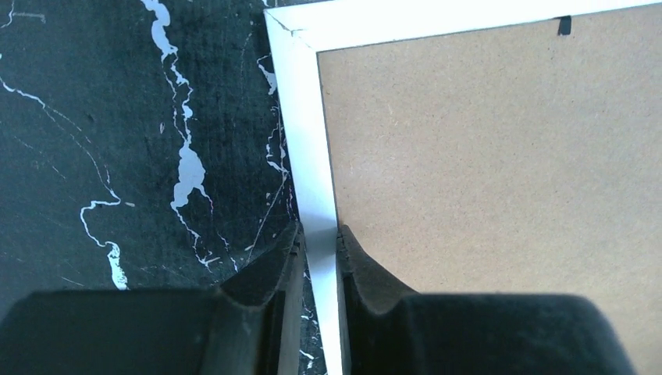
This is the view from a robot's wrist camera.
- How far does the point at x=405, y=56 lie from the point of view of this shot in m?
- 0.132 metres or so.
- Could you estimate how far the point at x=606, y=276 is from the camera in m?
- It's roughly 0.190 metres from the lens.
- From the camera, how far is the point at x=372, y=291 in m?
- 0.076 metres or so.
- Give the depth of the point at x=116, y=244 relative to the camera. Give it in m.
- It's roughly 0.148 metres from the lens.
- Say whether the point at x=94, y=206 is located less than 0.06 metres from the camera that shot this. True or false?
- false
